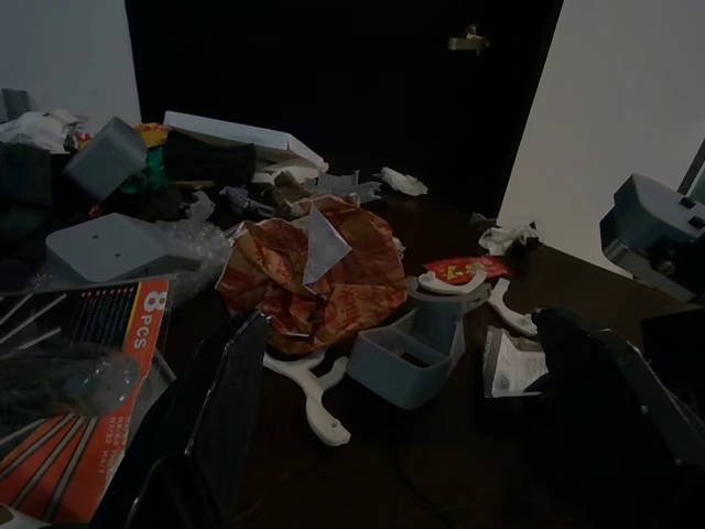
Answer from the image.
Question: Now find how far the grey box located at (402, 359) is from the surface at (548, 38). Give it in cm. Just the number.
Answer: 95.2

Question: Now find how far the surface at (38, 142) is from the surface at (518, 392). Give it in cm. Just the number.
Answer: 36.8

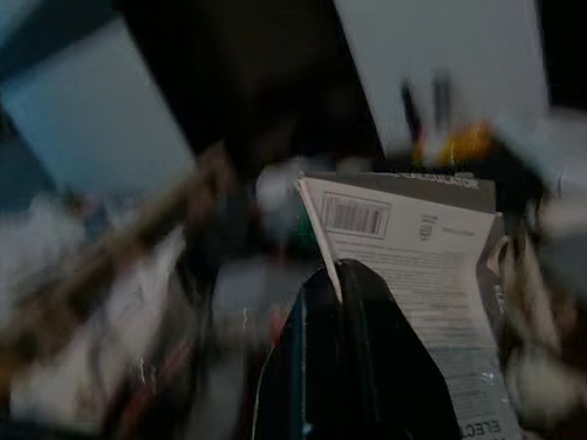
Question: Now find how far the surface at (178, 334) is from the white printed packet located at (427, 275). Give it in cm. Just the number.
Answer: 41.1

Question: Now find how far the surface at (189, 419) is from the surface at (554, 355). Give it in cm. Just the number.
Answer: 31.1

